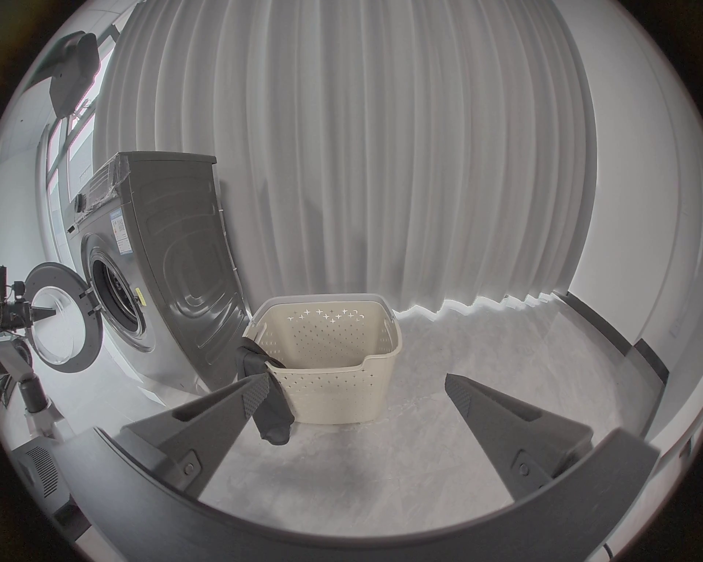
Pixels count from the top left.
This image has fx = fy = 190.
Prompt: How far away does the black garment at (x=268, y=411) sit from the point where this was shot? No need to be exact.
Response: 38 cm or so.

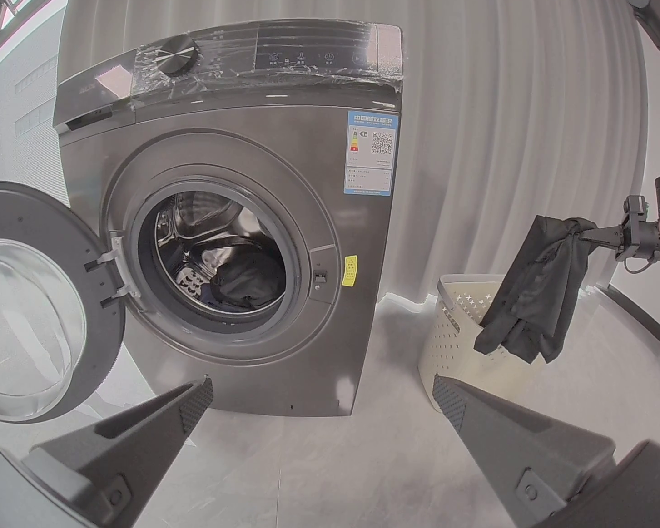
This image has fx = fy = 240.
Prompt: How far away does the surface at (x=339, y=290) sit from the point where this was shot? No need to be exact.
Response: 39 cm or so.

